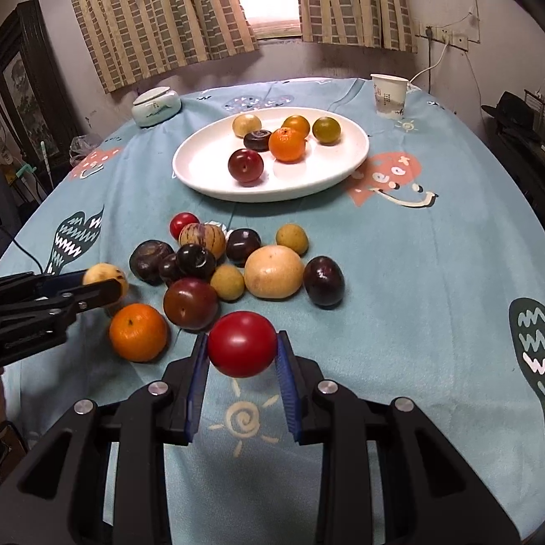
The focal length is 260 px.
Input: Tell me if the red tomato would slide into a 4.9 centimetres opening without touching the sides.
Output: Yep.
Input: What's the length of the vector from the red tomato @ (242, 344) to the tablecloth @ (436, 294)? A rough figure will do.
Output: 16 centimetres.
